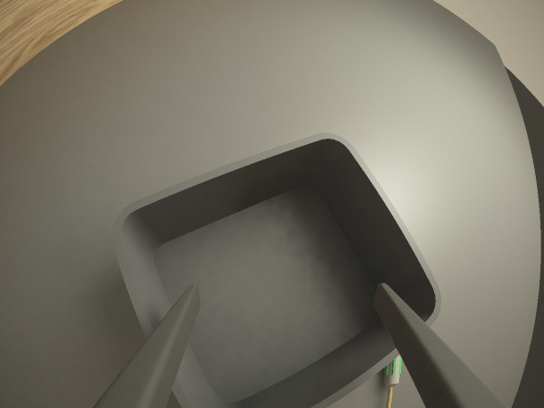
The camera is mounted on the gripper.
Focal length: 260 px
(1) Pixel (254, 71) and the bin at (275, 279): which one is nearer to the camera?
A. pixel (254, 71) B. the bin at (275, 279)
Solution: B.
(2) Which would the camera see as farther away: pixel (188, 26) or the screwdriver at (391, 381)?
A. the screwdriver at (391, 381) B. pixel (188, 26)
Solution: B.
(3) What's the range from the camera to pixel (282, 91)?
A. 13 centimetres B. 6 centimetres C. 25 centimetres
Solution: C.
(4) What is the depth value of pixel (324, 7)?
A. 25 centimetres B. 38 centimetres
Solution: B.
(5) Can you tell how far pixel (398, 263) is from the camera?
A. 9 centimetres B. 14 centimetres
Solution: B.
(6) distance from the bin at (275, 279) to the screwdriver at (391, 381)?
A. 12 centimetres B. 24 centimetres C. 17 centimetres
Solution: A.
